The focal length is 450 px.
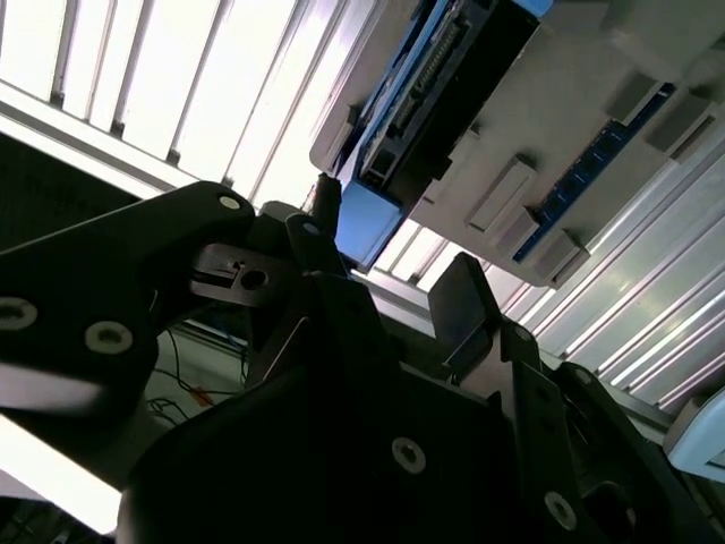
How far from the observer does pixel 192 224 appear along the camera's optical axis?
3.65 inches

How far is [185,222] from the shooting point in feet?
0.304

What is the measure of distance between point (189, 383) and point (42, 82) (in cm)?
127.3

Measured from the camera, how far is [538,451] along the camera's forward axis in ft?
0.253

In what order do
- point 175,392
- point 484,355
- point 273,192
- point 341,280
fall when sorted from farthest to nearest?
point 175,392, point 273,192, point 484,355, point 341,280

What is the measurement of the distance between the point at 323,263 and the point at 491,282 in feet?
0.906

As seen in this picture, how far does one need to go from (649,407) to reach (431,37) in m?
0.432

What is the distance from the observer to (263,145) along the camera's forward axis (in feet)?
0.997

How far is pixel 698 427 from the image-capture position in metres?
0.384

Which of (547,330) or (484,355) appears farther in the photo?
(547,330)

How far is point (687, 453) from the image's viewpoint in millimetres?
400

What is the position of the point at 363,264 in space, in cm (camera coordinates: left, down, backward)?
(-0.1, -0.2, -16.5)

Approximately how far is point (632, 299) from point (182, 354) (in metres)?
1.261

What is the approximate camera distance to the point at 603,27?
0.142 metres

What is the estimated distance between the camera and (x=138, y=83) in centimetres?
28.4

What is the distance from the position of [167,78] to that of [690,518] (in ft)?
1.048

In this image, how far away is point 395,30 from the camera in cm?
25.7

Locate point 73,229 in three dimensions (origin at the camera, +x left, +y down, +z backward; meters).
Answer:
(0.050, -0.007, -0.078)

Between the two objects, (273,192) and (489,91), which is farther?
(273,192)

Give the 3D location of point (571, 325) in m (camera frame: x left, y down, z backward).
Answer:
(-0.177, 0.047, -0.375)

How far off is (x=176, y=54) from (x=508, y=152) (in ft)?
0.715

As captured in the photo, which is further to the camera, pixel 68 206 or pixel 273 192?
pixel 68 206

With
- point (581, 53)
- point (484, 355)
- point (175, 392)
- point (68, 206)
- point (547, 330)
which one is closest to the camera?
point (484, 355)
